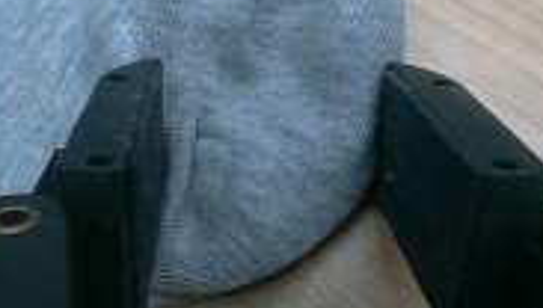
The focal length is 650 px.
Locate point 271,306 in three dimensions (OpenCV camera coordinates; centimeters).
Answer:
(0.0, 2.4, 10.4)

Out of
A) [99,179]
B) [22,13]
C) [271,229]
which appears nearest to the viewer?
[99,179]

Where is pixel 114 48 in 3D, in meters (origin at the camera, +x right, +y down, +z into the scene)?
(-0.025, -0.017, 0.100)

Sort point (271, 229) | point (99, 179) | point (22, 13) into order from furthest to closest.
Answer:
point (22, 13)
point (271, 229)
point (99, 179)

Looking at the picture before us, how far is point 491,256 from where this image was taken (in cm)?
7.2

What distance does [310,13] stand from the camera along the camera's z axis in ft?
0.31

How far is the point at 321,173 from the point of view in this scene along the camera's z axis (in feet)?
0.30

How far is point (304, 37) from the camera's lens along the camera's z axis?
9.5 cm

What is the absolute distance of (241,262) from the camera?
9.1 centimetres

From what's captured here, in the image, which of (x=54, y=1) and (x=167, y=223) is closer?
(x=167, y=223)

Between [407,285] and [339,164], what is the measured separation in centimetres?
2.7

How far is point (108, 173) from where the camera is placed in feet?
0.22

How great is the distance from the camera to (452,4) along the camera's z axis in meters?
0.13

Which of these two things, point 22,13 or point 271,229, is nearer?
point 271,229

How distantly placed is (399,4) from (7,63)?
0.214ft

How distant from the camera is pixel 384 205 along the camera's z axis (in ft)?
0.31

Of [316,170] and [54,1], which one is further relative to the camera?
[54,1]

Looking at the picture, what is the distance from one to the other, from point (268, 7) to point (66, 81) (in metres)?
0.04

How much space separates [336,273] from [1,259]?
61mm

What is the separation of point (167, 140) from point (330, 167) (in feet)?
0.08

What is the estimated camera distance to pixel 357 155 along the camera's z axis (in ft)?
0.30

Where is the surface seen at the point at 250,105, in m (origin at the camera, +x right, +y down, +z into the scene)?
(-0.003, -0.007, 0.094)

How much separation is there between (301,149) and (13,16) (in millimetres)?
59
